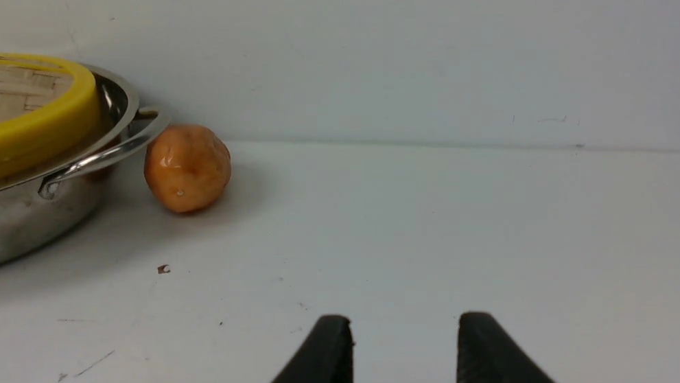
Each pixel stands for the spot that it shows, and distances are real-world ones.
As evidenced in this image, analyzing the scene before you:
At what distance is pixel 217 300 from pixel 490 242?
0.187 m

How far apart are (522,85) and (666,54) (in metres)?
0.116

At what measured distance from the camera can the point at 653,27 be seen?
48.8 centimetres

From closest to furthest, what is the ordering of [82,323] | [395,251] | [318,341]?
1. [318,341]
2. [82,323]
3. [395,251]

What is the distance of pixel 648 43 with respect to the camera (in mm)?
495

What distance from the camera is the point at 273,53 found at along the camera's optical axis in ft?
1.768

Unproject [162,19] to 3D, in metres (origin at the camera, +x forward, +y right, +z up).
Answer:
(0.534, -0.149, 0.145)

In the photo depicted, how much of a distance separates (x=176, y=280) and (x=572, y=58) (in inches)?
14.08

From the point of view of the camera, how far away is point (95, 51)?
557mm

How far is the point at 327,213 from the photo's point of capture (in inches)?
18.35

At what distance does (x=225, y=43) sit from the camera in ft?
1.769

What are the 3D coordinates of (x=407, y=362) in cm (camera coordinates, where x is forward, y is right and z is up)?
(33.2, 3.6, -9.1)

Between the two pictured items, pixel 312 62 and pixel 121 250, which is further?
pixel 312 62

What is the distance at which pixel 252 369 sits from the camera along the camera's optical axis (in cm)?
33.0

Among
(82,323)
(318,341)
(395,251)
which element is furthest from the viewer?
(395,251)

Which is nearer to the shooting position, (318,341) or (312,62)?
(318,341)

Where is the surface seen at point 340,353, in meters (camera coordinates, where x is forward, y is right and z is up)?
(0.101, 0.000, -0.026)

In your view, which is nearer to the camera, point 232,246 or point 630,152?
point 232,246

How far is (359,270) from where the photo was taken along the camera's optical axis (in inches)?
15.89

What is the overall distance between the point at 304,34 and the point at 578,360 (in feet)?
1.104

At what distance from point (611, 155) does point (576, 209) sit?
0.348 feet

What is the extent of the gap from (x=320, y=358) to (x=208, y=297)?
0.298 m

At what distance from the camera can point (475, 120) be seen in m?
0.552
